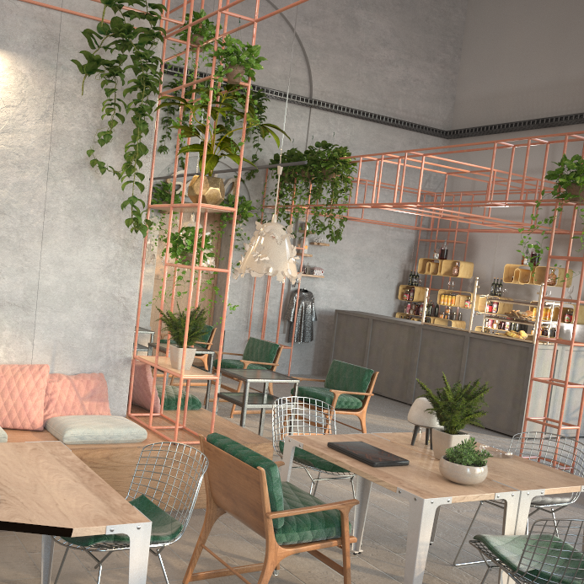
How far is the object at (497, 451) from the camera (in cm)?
472.5
